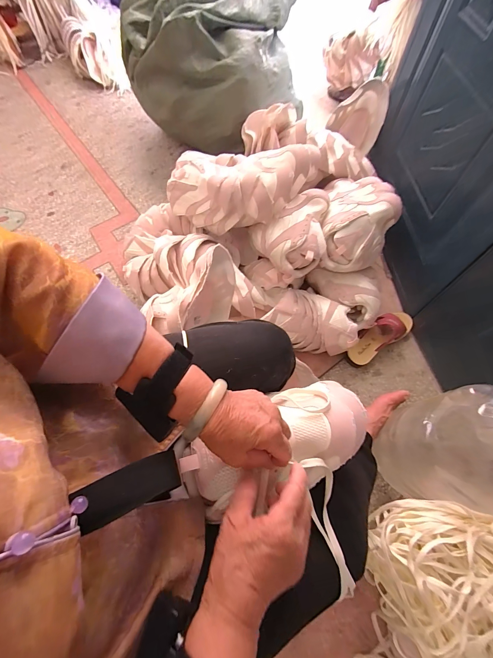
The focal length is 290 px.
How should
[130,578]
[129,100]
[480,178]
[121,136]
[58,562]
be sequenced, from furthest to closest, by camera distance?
[129,100] > [121,136] > [480,178] > [130,578] > [58,562]

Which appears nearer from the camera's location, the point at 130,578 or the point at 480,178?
the point at 130,578

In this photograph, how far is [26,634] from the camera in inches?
5.45

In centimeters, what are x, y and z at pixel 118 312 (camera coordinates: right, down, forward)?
(-10.8, -1.4, 24.4)

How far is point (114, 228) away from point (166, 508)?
0.98 metres

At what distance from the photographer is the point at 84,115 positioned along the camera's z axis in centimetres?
129.3

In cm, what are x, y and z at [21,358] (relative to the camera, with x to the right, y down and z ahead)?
(-20.1, 2.7, 25.7)

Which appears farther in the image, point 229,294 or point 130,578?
point 229,294

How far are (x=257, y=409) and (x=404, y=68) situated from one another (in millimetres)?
1007

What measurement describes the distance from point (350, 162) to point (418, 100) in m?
0.20

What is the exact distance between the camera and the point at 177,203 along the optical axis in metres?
0.78

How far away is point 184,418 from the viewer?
260 mm

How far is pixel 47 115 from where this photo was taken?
1.28 metres

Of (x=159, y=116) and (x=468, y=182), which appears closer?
(x=468, y=182)

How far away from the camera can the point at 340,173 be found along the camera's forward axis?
821mm

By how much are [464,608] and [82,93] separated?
82.47 inches

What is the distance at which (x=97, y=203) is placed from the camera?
3.527 ft

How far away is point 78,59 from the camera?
1.34 meters

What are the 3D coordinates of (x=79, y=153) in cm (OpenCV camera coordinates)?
(-69.6, -73.3, 120.2)

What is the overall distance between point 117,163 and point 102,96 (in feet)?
1.55

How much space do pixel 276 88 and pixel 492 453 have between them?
45.39 inches

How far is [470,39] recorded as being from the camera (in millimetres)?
576

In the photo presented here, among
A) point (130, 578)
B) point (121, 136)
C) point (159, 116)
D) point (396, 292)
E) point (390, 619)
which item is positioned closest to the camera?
point (130, 578)
